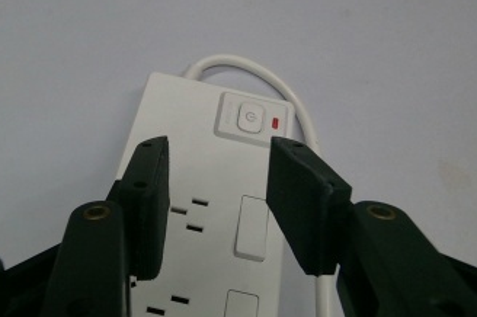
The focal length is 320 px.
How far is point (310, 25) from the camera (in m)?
0.241
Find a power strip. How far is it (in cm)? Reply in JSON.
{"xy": [211, 294], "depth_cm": 13.6}
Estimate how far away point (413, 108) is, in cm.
21.7
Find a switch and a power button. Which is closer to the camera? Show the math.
Switch: pixel (250, 247), depth ≈ 14.5 cm
Power button: pixel (252, 111), depth ≈ 17.2 cm
Depths: 14.5 < 17.2
Answer: switch
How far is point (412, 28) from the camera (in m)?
0.250
